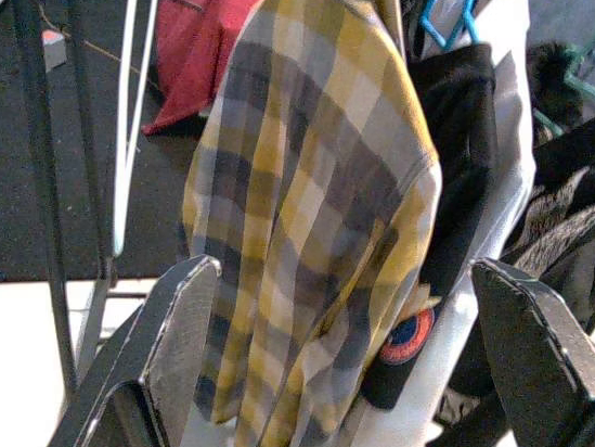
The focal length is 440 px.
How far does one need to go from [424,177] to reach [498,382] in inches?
6.88

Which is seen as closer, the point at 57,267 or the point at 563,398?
the point at 563,398

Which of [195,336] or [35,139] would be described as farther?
[35,139]

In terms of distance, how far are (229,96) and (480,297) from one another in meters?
0.476

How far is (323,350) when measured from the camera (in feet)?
1.192

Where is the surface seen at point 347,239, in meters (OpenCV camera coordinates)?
(0.038, 0.012, 0.342)

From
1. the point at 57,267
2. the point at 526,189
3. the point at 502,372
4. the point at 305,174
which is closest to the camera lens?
the point at 502,372

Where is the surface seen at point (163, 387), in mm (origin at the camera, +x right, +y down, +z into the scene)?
(-23, 29, 77)

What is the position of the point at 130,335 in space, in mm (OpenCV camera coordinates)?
(-30, 20, 80)

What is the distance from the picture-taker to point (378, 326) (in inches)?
12.38

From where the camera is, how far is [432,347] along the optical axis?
34.5 centimetres

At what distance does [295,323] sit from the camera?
0.448m

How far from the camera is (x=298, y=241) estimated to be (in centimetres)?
41.5

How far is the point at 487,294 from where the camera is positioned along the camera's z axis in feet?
0.344

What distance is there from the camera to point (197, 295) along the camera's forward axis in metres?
0.098

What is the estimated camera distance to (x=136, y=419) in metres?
0.072

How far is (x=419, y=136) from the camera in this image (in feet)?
0.852

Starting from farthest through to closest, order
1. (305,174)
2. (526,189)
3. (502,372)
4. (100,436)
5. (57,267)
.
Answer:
(57,267)
(305,174)
(526,189)
(502,372)
(100,436)

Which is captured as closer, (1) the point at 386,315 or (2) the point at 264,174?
(1) the point at 386,315

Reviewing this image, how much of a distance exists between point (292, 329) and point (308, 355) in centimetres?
7.0

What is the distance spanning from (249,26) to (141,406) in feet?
1.608

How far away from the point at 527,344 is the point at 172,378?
6.8 cm

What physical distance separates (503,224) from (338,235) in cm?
12.2
